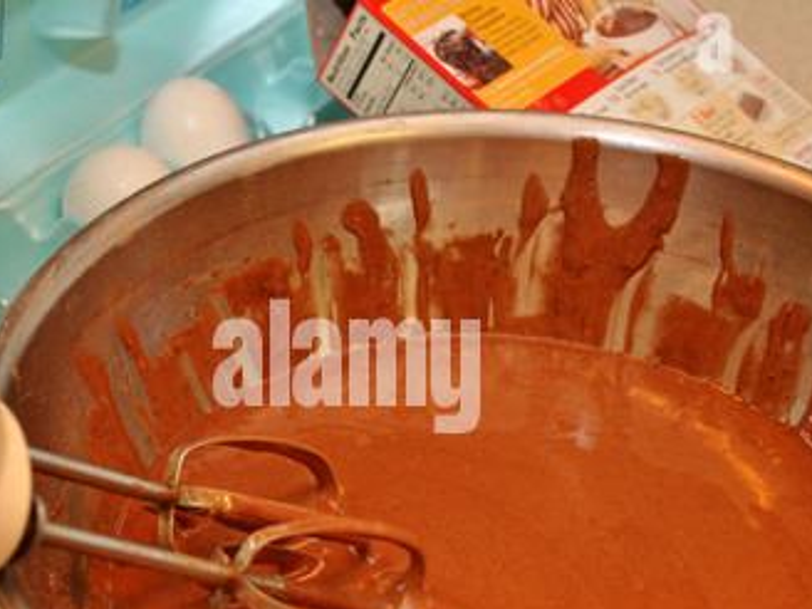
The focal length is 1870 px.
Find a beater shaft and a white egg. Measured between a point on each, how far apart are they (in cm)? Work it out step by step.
Beater shaft: pixel (209, 570), depth ≈ 64.1 cm
White egg: pixel (110, 181), depth ≈ 86.1 cm
Difference in the image plane ≈ 17.0 cm
Depth difference = 86.1 - 64.1 = 22.0 cm
Distance = √(difference in the image plane² + depth difference²) = √(17.0² + 22.0²) = 27.8 cm
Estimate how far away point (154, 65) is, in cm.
93.8
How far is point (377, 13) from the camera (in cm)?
85.4
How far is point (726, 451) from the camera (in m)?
0.81
